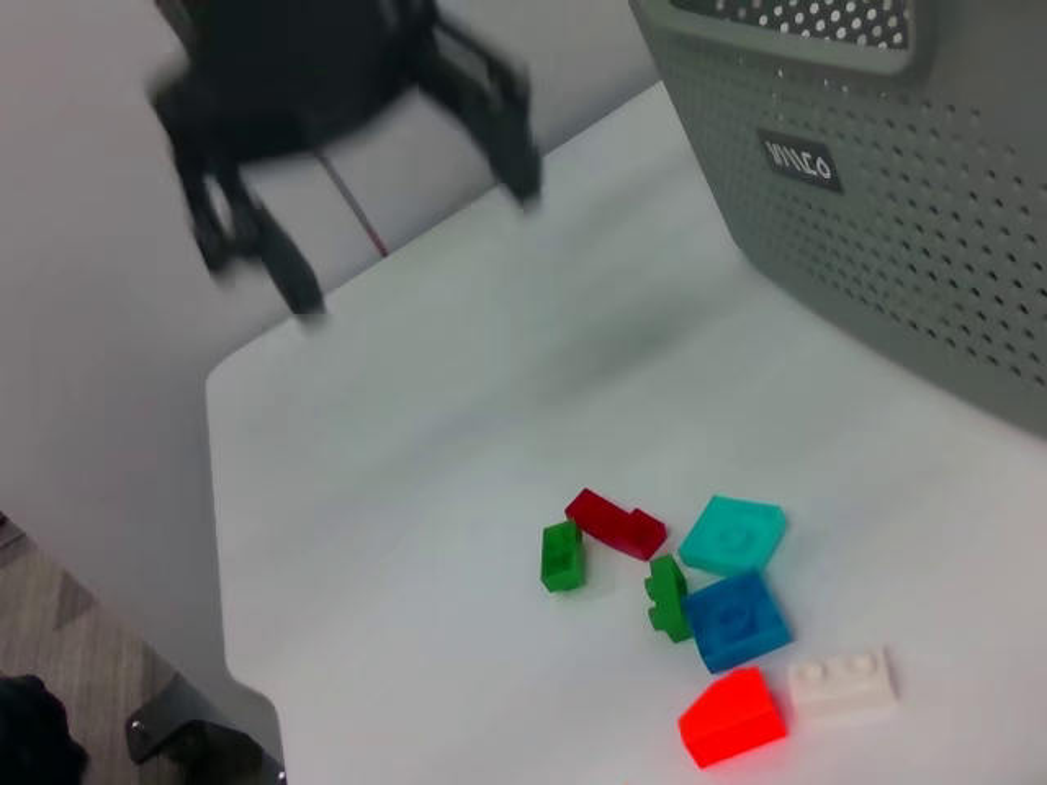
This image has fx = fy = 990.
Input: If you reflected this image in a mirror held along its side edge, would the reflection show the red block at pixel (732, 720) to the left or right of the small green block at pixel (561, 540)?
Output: left
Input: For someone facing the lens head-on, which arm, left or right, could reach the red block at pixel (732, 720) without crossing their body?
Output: left
